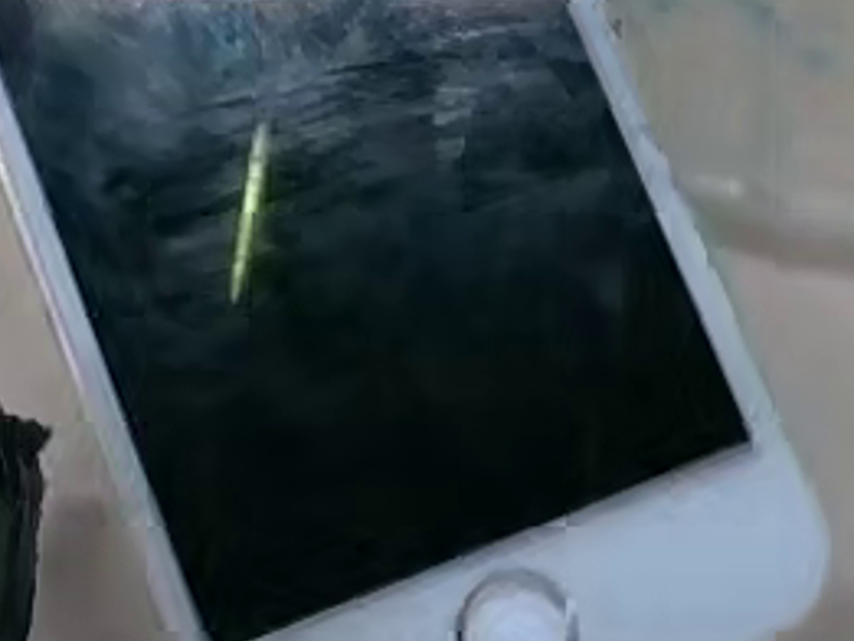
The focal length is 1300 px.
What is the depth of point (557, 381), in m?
0.11
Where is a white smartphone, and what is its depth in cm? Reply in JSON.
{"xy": [462, 482], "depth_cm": 10.7}
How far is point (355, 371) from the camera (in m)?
0.11
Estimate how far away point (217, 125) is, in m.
0.11
